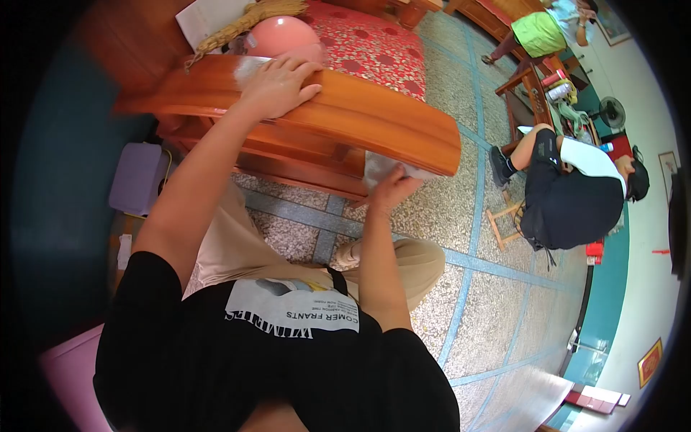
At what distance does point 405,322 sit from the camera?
332mm

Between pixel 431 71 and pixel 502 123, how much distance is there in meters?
0.663

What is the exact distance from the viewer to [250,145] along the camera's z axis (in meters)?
0.448

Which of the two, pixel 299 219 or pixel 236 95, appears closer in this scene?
pixel 236 95

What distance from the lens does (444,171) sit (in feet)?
1.147

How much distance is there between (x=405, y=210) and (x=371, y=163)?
0.561 metres

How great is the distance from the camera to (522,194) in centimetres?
123.0

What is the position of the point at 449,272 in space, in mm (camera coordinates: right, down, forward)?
(508, 247, 1011)

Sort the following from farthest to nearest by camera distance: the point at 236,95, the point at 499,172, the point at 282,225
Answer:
the point at 499,172 → the point at 282,225 → the point at 236,95

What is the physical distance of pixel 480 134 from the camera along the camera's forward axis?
1132 millimetres

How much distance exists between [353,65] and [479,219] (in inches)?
40.03

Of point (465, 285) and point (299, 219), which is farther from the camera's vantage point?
point (465, 285)

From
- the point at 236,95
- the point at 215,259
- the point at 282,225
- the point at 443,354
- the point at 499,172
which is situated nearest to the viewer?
the point at 236,95

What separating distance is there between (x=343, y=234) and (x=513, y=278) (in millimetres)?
1173

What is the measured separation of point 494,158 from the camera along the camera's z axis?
1.092m

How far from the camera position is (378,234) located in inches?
15.91

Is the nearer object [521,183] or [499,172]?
[499,172]

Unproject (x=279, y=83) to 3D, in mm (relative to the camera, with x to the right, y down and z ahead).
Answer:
(-93, -190, 245)

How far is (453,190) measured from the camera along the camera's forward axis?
3.448 ft

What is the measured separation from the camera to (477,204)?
3.584ft

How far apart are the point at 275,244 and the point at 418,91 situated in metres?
0.750

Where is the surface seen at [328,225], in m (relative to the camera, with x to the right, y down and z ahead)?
(-0.080, 0.007, 0.898)

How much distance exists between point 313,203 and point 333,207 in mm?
84
